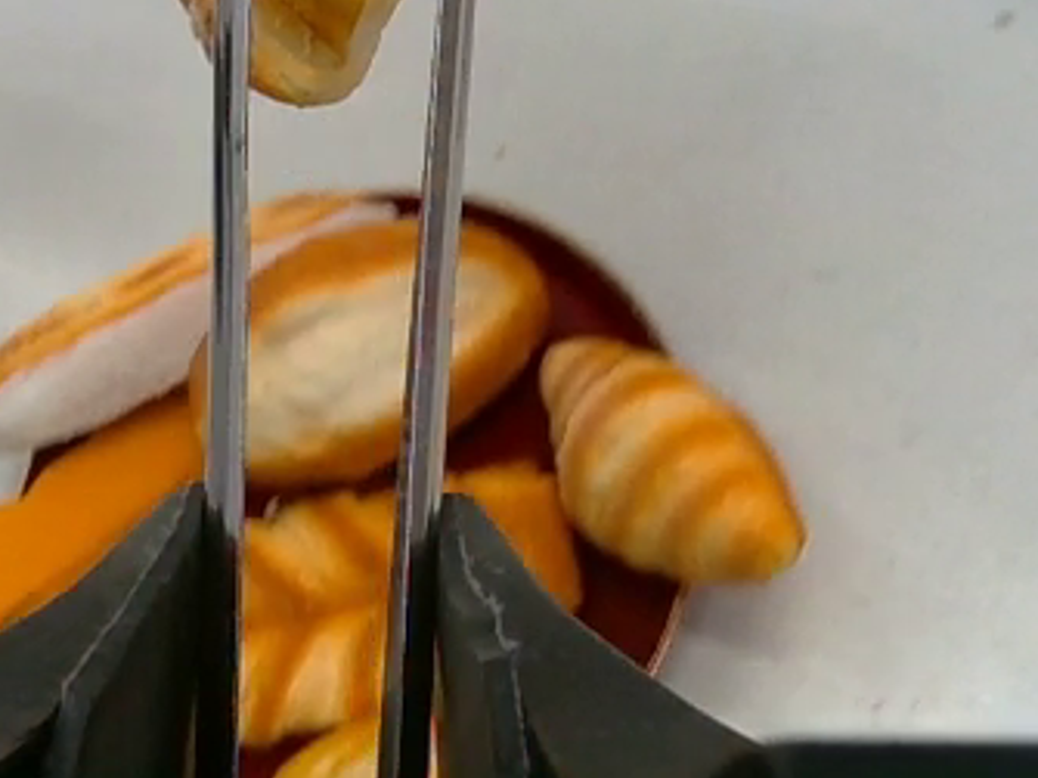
Given that the bread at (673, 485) won't move, must the orange pastry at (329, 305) go left or right to reach it?
Right
is the bread too wide for a gripper opening of 200 mm?
No
Assuming the bread stays put, should the orange pastry be carried down or up in the picture to reach it?
Down
